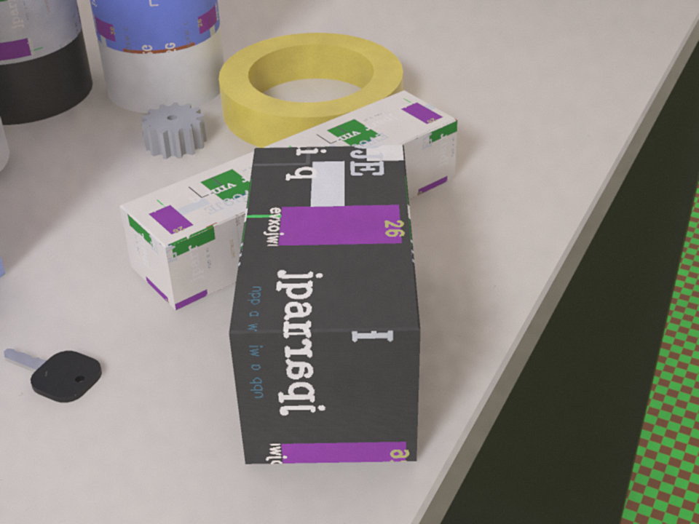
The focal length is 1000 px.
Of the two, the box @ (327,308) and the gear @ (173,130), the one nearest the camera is the box.
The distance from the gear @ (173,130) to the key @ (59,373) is 18.4 cm.
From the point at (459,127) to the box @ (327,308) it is 26.6 cm.
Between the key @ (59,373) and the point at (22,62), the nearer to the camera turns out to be the key @ (59,373).
